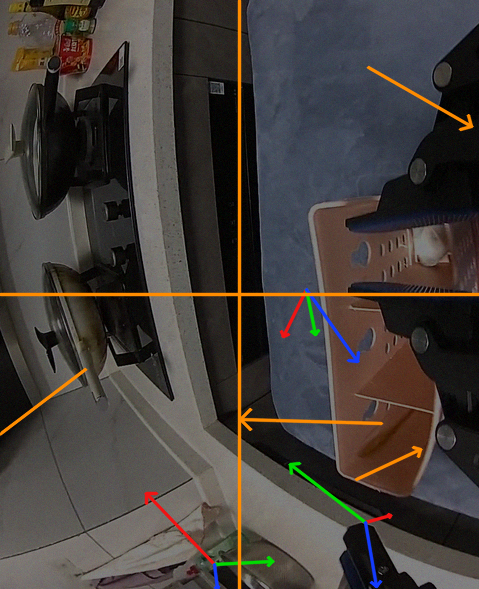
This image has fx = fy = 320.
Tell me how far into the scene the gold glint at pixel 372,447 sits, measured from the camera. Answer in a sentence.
Relative to the camera, the gold glint at pixel 372,447 sits at a depth of 20.8 centimetres.
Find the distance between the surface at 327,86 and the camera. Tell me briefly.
The surface at 327,86 is at a depth of 25.4 centimetres.
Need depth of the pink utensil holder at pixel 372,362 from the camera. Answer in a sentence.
From the lens, the pink utensil holder at pixel 372,362 is about 20.4 centimetres away.
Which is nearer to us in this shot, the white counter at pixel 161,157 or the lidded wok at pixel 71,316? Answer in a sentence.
Comparing the white counter at pixel 161,157 and the lidded wok at pixel 71,316, the smaller distance from the camera belongs to the white counter.
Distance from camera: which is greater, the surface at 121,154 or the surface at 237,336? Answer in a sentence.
For the surface at 121,154 versus the surface at 237,336, the deeper object is the surface at 237,336.
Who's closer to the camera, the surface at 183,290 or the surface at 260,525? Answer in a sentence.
Of the surface at 260,525 and the surface at 183,290, the one nearer the lens is the surface at 183,290.
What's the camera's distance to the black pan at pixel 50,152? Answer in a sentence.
Looking through the camera, the black pan at pixel 50,152 is about 50.7 centimetres away.
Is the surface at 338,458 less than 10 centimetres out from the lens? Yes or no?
No.
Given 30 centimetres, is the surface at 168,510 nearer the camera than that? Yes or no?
No.
